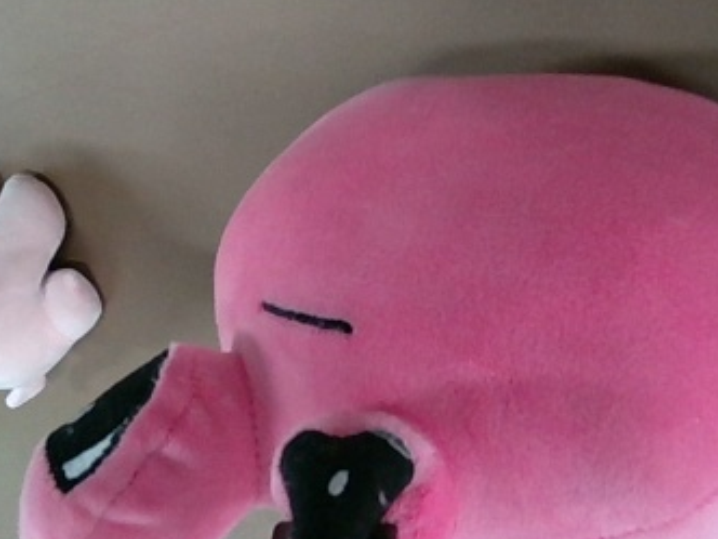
Report the point-to-point distance between the pink toy at (559, 325) and point (139, 234). I need it in mm. Format: JSON
=> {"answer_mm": 303}
Between point (686, 347) and point (202, 9), which is nearer the lens? Format: JSON
=> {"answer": "point (686, 347)"}
Compare the pink toy at (559, 325) with point (42, 211): which one is closer to the camera? Format: JSON
=> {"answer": "pink toy at (559, 325)"}
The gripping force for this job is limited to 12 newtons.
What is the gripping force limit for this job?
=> The gripping force limit is 12 newtons.
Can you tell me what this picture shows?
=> A large bright pink plush toy with black markings lies on a plain brownish surface, with part of a smaller pale pink soft toy at the left.
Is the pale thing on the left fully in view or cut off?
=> It is cut off by the left edge of the photo.
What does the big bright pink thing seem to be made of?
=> Soft, plush fabric
